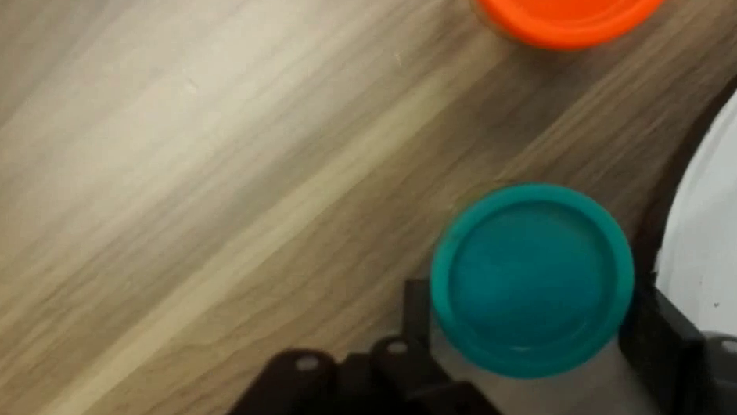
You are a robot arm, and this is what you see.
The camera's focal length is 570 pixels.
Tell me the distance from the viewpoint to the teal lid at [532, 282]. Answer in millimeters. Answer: 143
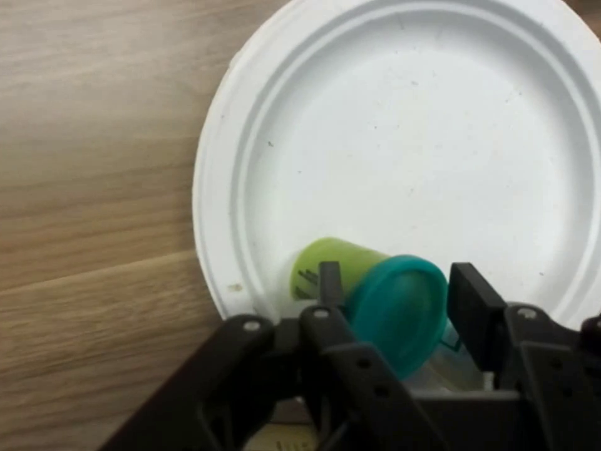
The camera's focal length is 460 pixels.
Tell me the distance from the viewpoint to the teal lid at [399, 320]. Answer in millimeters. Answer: 172
